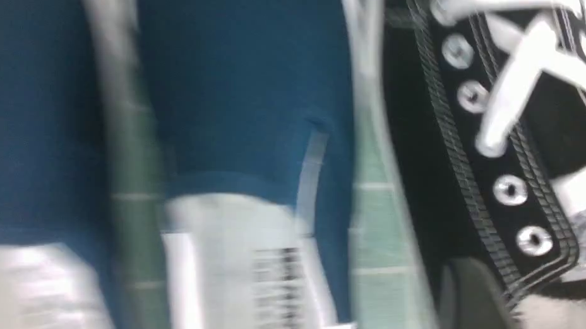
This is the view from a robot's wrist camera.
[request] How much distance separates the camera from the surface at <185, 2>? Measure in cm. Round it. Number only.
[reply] 22
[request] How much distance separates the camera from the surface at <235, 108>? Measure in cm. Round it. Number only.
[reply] 21
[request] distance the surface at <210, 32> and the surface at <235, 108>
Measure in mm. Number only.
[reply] 30
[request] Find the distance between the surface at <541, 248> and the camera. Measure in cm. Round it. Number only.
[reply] 20
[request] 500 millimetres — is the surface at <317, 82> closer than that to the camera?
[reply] Yep.
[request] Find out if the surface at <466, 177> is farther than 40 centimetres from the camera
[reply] Nope.
